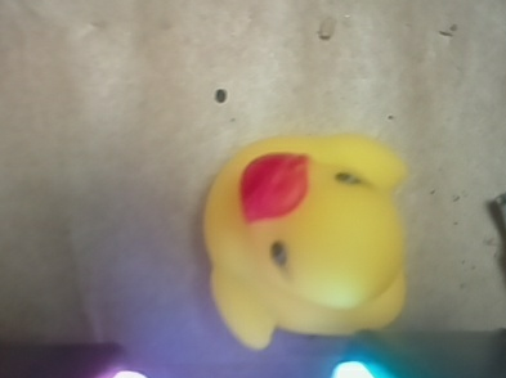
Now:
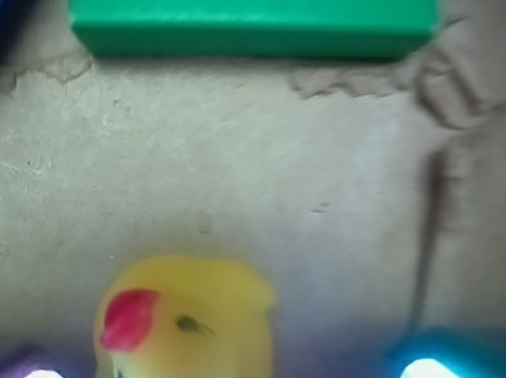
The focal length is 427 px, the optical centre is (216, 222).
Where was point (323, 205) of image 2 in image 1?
[454, 27]
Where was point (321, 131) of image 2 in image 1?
out of view
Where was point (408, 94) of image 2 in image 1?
out of view
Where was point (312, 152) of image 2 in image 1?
out of view
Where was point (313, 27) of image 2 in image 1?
out of view
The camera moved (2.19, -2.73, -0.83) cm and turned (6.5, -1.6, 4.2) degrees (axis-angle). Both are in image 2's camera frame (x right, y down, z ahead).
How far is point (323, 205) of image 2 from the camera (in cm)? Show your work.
In image 1: (454, 27)
Lens distortion: too large to triangulate
Depth by eye ≈ 8.6 cm
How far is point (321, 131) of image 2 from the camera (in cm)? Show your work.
In image 1: out of view, so can't triangulate
Depth by eye ≈ 8.6 cm
